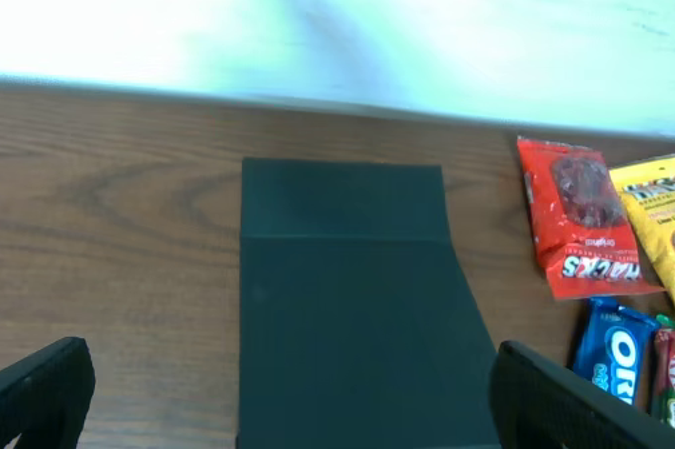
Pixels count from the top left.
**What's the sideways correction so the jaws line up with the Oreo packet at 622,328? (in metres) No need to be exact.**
right by 0.30

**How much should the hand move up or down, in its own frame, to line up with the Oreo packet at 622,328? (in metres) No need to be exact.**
down by 0.19

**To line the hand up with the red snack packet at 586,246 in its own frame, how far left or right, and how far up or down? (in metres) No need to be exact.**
right by 0.28; down by 0.13

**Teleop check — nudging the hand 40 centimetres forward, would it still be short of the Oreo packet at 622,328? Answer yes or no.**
no

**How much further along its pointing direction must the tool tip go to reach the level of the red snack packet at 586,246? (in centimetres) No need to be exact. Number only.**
27

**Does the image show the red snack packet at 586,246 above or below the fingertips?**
above

